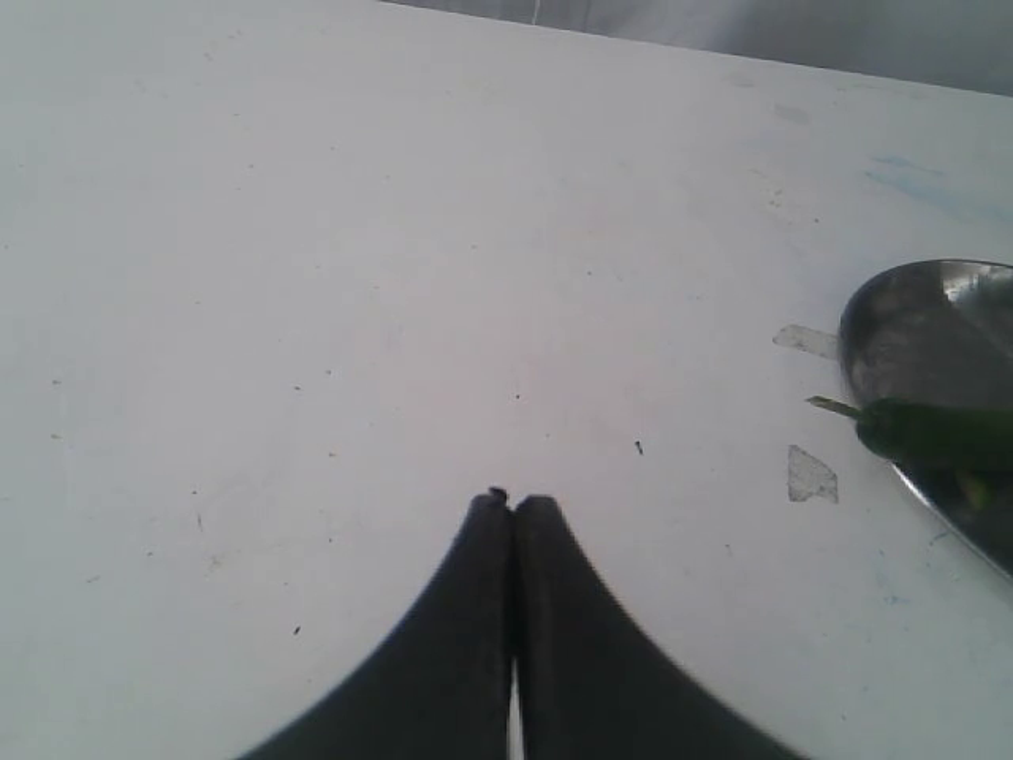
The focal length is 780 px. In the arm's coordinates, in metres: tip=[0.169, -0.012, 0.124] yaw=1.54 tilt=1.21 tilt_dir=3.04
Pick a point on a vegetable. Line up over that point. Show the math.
Vegetable: at (934, 433)
Going straight down, the gripper lands: below the image
Offset right in the image ≈ 0.206 m
Offset up in the image ≈ 0.157 m
Image right, in the arm's axes = (cos(yaw), sin(yaw)) = (cos(1.54), sin(1.54)) = (0.031, 1.000)
Image up, in the arm's axes = (-sin(yaw), cos(yaw)) = (-1.000, 0.031)
Move = offset right × image right + offset up × image up = 0.206 × (0.031, 1.000) + 0.157 × (-1.000, 0.031) = (-0.151, 0.211) m
Target = tip + move = (0.169, -0.012) + (-0.151, 0.211) = (0.018, 0.199) m
Distance to move = √((-0.151)² + 0.211²) = 0.259 m
Lined up already (within 0.02 m)? 0.259 ≥ 0.02, so no
